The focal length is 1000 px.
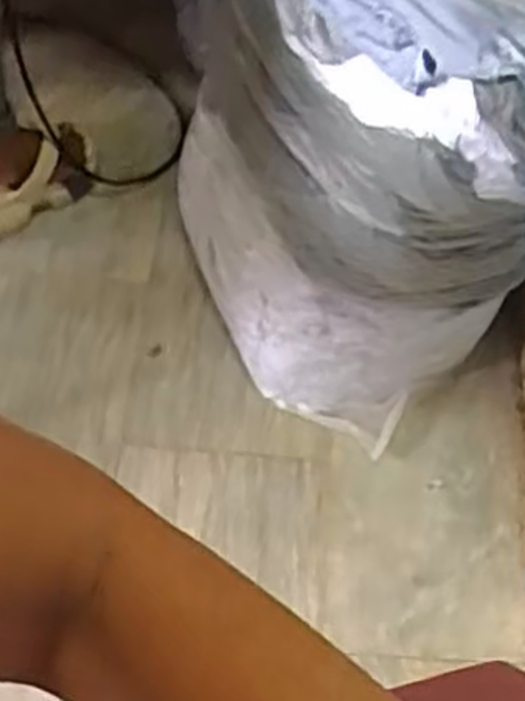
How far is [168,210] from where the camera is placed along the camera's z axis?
5.719ft

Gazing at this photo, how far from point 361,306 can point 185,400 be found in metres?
0.31

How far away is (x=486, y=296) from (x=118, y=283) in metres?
0.62

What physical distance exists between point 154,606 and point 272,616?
40 millimetres

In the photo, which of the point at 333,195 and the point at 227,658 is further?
the point at 333,195

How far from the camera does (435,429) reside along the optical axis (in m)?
1.51

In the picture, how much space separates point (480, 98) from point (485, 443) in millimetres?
587

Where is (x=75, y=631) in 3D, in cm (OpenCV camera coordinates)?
(-6.0, 9.0, 31.9)

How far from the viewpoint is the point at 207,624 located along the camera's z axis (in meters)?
0.32

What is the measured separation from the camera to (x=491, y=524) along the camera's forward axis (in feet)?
4.56

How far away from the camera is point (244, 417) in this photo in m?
1.49

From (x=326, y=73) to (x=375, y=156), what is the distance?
10.4 cm

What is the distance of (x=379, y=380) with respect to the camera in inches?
59.84

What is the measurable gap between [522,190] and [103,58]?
0.88 meters

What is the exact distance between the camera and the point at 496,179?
114.1 cm

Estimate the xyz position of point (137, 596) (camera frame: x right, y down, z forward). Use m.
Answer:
(-0.040, 0.078, 0.315)

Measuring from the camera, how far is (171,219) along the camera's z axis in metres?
1.74

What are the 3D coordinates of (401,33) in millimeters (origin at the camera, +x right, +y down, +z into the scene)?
(149, -326, 1103)

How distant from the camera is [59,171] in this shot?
1699mm
